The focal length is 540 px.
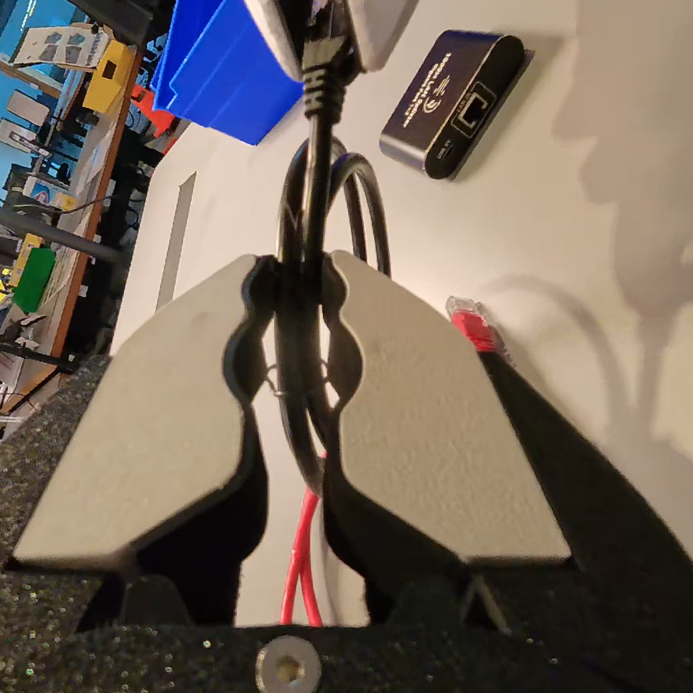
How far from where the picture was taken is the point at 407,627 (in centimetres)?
5.9

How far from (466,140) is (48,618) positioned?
278 mm

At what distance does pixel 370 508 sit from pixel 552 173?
21.3 centimetres

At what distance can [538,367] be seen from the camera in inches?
8.70

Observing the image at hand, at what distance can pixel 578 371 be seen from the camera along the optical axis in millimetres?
209

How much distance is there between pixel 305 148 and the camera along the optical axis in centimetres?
13.3

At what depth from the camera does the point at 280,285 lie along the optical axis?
12.7cm

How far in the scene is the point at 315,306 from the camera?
0.130 m

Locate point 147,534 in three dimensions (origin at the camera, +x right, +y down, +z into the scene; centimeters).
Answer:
(-2.5, 2.3, 6.5)

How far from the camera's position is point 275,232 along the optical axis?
42.8 cm

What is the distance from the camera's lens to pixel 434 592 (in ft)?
0.206

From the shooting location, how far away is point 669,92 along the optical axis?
210 mm

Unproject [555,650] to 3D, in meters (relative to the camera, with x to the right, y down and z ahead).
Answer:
(0.021, 0.030, 0.060)

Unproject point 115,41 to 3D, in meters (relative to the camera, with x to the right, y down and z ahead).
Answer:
(-1.046, -1.377, 2.212)
